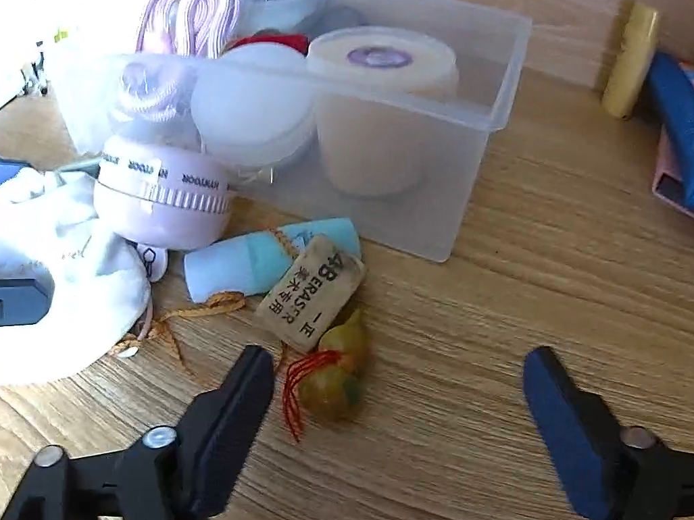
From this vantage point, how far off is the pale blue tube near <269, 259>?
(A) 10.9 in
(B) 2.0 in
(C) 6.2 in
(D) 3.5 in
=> (C) 6.2 in
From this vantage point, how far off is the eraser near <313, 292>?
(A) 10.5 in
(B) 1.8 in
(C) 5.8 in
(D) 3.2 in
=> (C) 5.8 in
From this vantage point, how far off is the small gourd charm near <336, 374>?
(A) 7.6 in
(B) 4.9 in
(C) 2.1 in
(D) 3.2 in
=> (B) 4.9 in
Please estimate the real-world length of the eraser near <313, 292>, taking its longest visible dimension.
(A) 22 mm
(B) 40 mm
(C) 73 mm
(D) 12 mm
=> (B) 40 mm
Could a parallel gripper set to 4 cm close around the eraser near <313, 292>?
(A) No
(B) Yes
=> (B) Yes
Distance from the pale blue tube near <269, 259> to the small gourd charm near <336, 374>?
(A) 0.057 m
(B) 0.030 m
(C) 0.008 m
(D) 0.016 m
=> (A) 0.057 m
